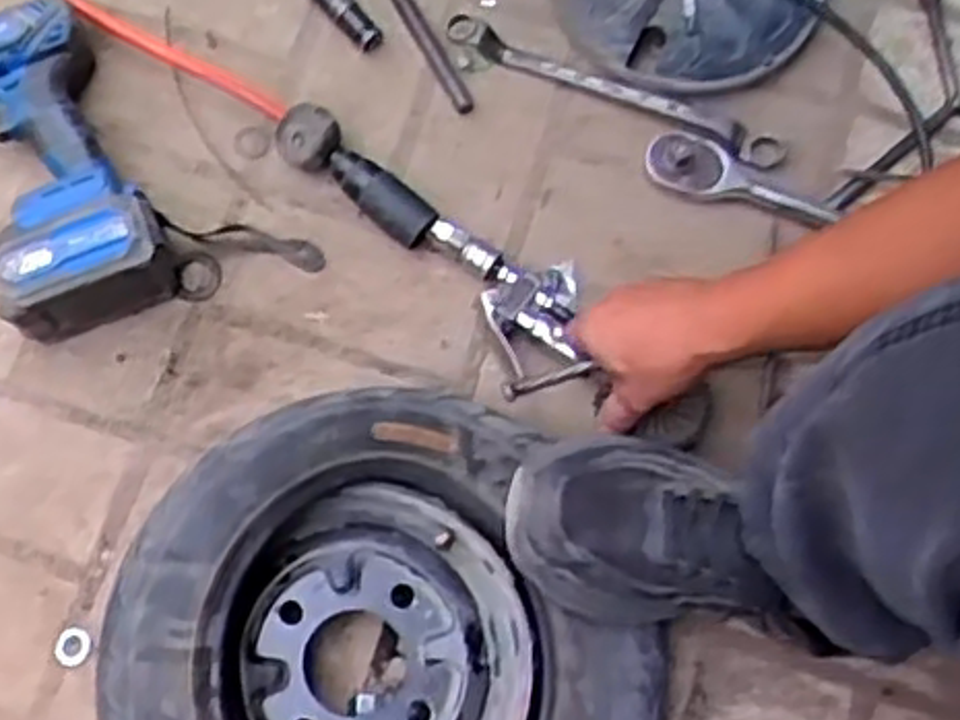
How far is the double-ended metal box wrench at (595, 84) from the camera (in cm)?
84.8
